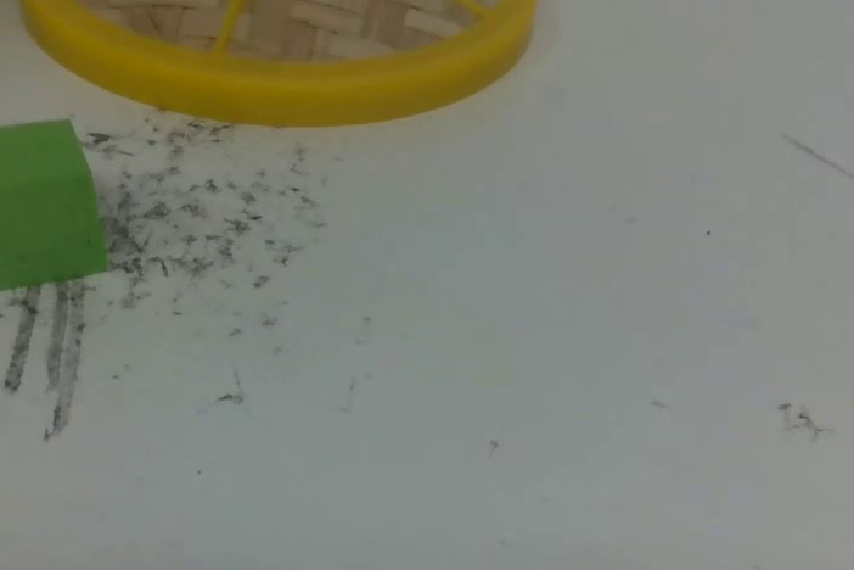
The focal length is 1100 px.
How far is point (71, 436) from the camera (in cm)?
28.8
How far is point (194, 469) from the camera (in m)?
0.283
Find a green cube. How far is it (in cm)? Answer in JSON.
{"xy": [29, 190], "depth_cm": 31.2}
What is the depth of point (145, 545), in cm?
26.4
